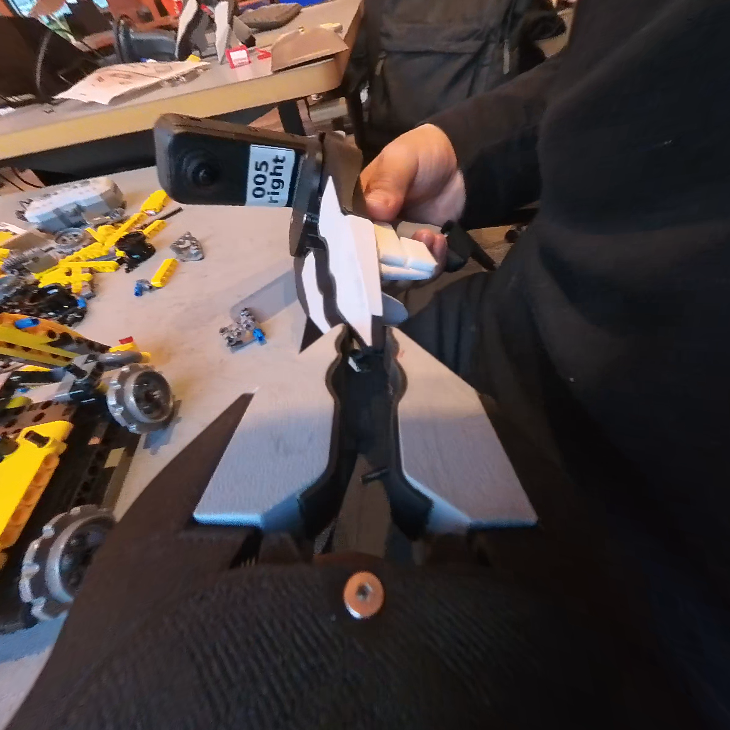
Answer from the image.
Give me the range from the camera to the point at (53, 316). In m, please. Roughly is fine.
0.30
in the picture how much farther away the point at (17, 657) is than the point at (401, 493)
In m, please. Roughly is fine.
0.07
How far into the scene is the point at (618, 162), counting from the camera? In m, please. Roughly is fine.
0.12
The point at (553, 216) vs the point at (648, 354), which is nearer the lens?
point at (648, 354)
